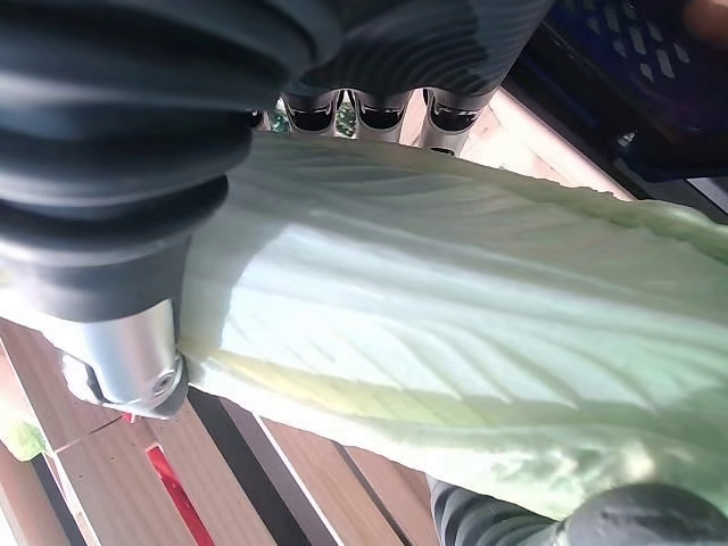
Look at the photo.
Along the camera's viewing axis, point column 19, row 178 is 4.8 centimetres out.
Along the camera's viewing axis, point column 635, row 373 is 8.4 centimetres out.
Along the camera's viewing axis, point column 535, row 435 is 8.7 centimetres out.
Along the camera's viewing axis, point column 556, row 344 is 8.5 centimetres out.
